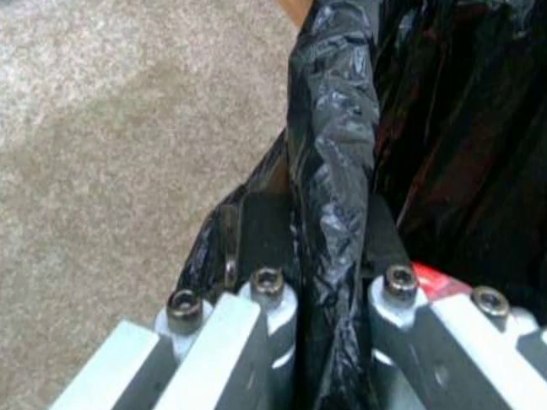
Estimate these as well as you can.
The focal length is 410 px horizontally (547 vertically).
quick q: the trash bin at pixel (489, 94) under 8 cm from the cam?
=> no
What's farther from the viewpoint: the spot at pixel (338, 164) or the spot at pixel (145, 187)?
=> spot at pixel (145, 187)
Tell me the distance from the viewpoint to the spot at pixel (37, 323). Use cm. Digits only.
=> 29
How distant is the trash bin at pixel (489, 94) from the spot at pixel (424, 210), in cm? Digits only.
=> 5
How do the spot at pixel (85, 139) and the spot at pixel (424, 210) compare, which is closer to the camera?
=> spot at pixel (424, 210)
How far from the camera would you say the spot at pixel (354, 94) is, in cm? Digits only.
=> 11
